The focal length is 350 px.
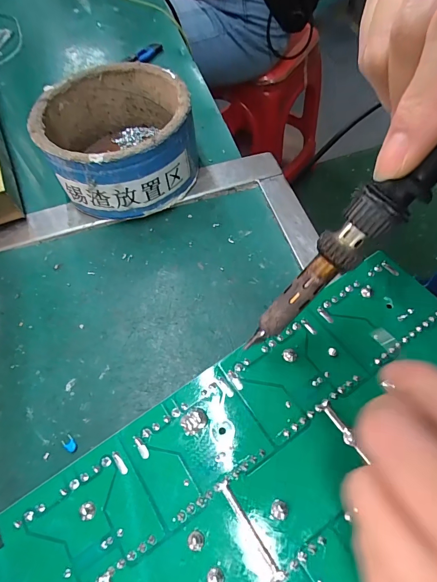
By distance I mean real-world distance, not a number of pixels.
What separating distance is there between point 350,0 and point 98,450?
8.475 feet

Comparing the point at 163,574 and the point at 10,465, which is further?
the point at 10,465

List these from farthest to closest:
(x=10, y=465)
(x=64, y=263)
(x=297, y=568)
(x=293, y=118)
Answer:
(x=293, y=118)
(x=64, y=263)
(x=10, y=465)
(x=297, y=568)

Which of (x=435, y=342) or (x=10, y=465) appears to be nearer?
(x=435, y=342)

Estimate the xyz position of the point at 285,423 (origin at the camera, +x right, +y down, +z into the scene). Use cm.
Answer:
(3.3, 6.5, 17.1)

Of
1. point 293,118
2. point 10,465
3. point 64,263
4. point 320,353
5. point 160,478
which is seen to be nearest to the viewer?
point 160,478

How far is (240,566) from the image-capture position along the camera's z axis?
14.6cm

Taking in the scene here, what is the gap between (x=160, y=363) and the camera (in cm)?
24.3

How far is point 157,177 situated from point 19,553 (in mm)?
234

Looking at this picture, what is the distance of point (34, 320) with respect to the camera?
0.867 feet

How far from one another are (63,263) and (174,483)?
19.7cm

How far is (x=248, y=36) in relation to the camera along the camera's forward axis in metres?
0.762

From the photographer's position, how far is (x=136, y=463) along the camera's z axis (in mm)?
169

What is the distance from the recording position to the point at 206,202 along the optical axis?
12.00 inches

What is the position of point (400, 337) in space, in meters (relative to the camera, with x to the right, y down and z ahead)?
(0.097, 0.025, 0.187)

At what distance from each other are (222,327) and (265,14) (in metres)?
0.795

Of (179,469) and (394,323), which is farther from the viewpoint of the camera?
(394,323)

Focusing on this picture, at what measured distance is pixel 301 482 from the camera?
15.8cm

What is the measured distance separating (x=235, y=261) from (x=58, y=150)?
0.150 m

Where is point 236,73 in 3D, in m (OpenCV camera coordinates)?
(0.044, -0.538, 0.868)

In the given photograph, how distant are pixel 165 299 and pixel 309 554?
0.575 ft

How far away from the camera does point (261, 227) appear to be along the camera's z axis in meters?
0.291

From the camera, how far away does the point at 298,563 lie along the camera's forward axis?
5.69 inches
